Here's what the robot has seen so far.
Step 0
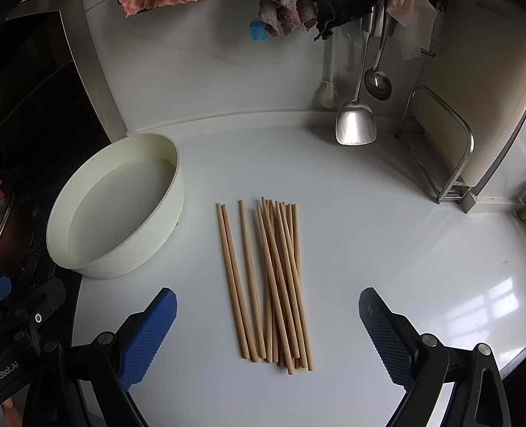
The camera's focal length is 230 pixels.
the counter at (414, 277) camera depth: 26.9 cm
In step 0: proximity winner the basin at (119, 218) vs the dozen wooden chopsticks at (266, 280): The dozen wooden chopsticks
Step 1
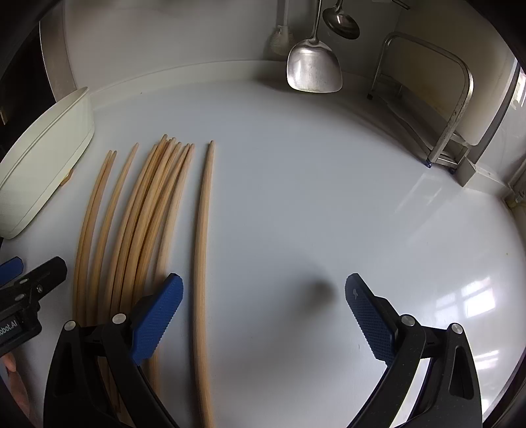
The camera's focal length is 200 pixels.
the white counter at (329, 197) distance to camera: 15.8 cm
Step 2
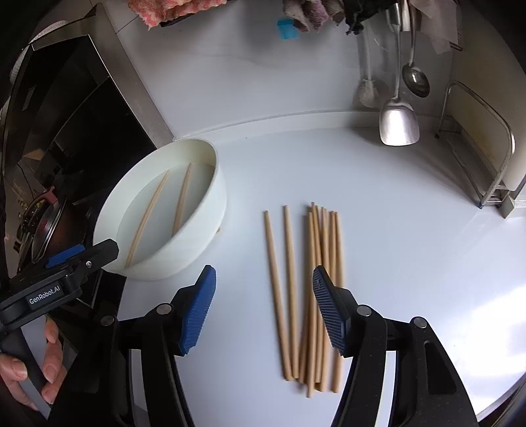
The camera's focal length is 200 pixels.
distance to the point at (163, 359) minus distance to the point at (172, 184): -33.1 cm
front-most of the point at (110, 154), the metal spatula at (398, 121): The metal spatula at (398, 121)
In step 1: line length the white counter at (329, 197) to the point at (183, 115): 21.6 cm
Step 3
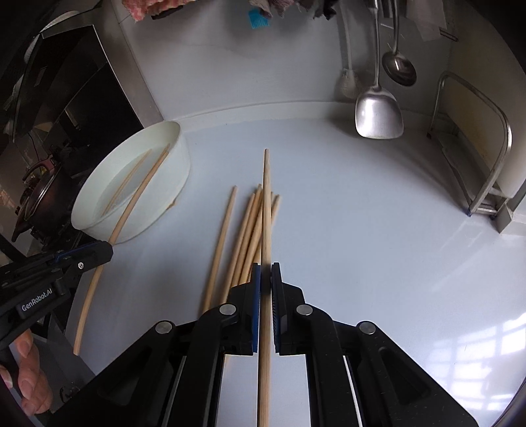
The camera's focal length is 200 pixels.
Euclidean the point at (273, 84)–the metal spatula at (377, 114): 22.0 cm
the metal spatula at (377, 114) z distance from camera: 26.8 cm
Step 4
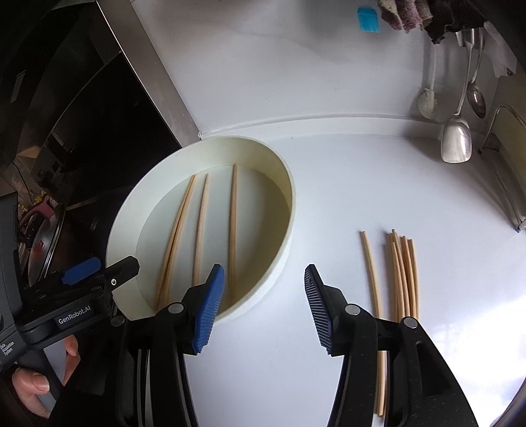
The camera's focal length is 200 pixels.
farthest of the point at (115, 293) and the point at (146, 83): The point at (146, 83)
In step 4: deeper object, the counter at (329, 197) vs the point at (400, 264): The counter at (329, 197)
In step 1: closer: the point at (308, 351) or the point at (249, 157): The point at (308, 351)
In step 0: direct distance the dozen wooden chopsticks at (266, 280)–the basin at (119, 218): 26.9 cm
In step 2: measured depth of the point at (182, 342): 6.4 cm
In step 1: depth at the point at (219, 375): 8.8 cm
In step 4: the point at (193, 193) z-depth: 32.8 cm
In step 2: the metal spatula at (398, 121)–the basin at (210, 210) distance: 36.4 cm
